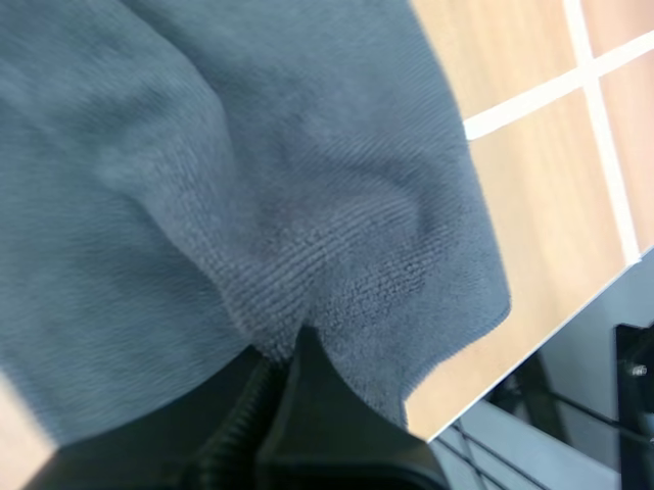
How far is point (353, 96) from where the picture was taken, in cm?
17.7
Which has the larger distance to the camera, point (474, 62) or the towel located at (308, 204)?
point (474, 62)
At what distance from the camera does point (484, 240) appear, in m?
0.198
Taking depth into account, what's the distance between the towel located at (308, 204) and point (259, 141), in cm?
3.3
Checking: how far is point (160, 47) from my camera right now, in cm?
13.8
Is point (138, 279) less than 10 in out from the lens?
Yes
